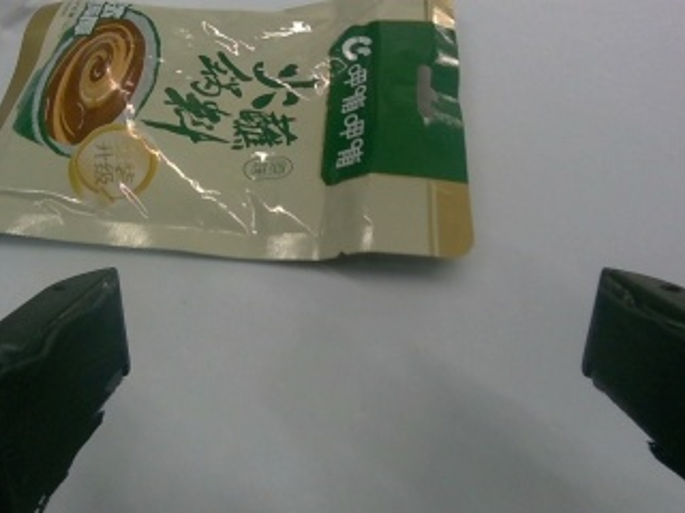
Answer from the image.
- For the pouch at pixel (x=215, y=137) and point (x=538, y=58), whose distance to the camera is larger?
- Point (x=538, y=58)
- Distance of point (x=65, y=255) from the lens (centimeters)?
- 14.7 centimeters
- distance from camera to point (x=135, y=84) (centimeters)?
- 16.3 centimeters
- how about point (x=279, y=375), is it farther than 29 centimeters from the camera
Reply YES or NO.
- NO
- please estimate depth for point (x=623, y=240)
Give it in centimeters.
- 15.8 centimeters
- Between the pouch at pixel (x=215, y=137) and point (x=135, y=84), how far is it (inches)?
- 1.4 inches
